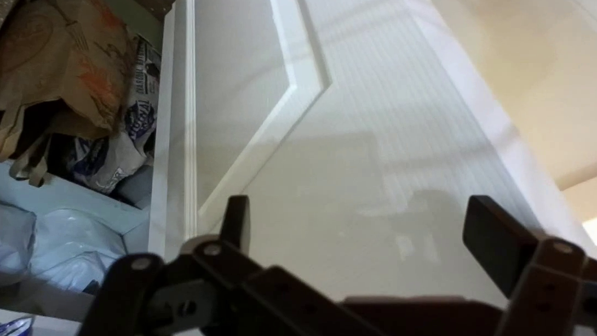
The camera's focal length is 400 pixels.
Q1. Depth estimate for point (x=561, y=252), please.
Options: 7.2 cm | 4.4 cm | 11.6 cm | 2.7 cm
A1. 11.6 cm

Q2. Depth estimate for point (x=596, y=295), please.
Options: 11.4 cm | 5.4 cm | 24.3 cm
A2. 11.4 cm

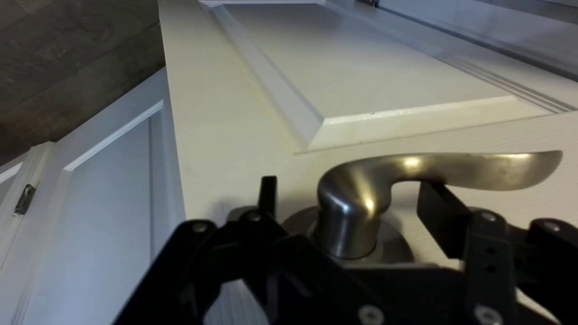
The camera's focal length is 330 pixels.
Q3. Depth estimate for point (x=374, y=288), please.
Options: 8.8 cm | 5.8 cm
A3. 8.8 cm

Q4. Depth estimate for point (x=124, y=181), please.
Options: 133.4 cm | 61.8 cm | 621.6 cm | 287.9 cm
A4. 61.8 cm

